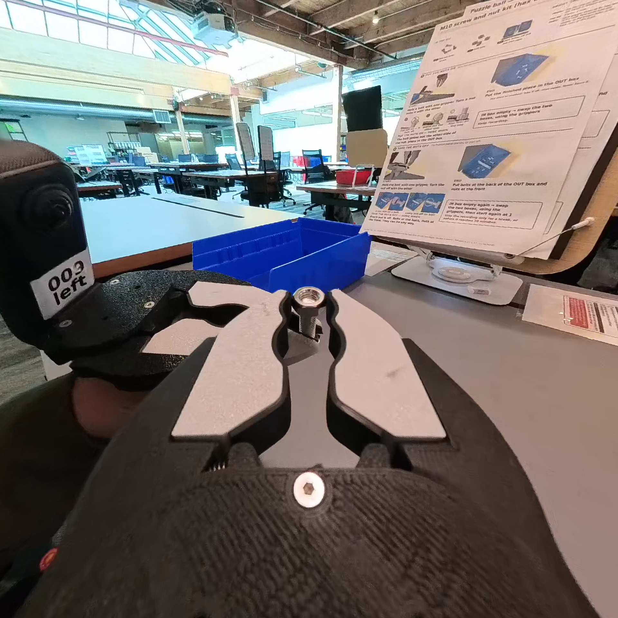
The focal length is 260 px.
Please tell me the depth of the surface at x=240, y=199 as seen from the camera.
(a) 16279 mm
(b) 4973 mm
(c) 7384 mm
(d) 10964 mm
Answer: b
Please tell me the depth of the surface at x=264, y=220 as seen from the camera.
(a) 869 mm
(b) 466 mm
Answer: a
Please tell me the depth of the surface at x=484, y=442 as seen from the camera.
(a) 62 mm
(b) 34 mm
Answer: a
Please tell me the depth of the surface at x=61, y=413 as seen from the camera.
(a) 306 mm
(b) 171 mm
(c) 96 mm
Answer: b
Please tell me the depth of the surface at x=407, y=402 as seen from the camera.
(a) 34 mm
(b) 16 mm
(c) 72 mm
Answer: c
